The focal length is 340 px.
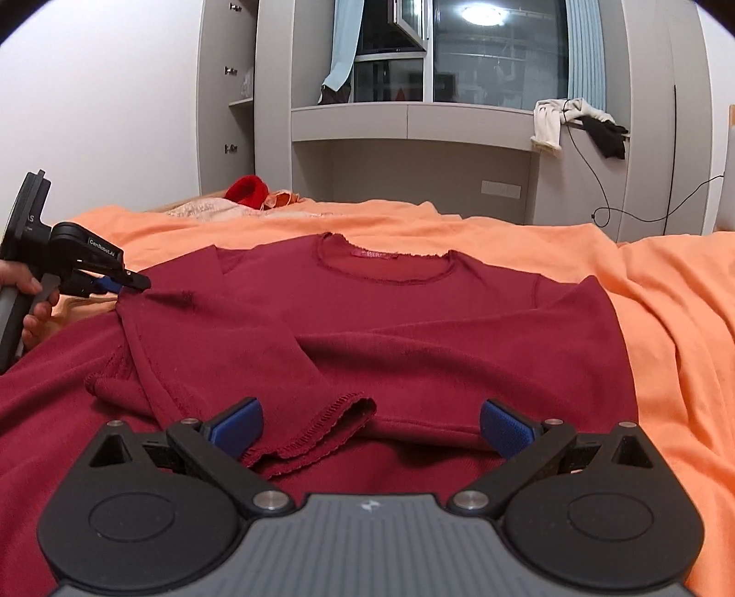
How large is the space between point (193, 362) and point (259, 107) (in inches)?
81.91

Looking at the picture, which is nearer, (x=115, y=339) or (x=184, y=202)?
(x=115, y=339)

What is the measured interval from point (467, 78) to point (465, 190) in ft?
2.95

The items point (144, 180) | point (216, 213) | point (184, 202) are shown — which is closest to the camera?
point (216, 213)

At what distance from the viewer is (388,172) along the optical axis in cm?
216.6

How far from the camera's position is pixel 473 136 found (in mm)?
1442

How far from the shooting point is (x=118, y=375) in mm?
184

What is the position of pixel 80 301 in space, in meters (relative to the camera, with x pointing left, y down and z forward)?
(0.340, -0.018, 0.288)

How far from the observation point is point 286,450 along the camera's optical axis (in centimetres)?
14.1

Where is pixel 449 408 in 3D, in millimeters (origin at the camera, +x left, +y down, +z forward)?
(-41, 48, 173)

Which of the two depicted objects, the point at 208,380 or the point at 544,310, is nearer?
the point at 208,380

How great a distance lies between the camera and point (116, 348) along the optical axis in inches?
8.27

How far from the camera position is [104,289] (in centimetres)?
28.4

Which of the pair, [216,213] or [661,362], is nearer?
[661,362]

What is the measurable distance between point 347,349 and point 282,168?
1952 millimetres

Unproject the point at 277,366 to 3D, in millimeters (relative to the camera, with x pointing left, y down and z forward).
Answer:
(56, 29, 195)

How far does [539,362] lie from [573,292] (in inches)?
4.25

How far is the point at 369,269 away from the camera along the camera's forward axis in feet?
1.22

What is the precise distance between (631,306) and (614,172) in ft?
4.97

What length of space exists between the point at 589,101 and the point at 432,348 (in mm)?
2173

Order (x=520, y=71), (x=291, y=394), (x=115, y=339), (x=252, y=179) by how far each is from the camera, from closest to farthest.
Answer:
1. (x=291, y=394)
2. (x=115, y=339)
3. (x=252, y=179)
4. (x=520, y=71)

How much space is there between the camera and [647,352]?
20.6 centimetres

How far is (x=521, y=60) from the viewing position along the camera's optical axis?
173.9 centimetres
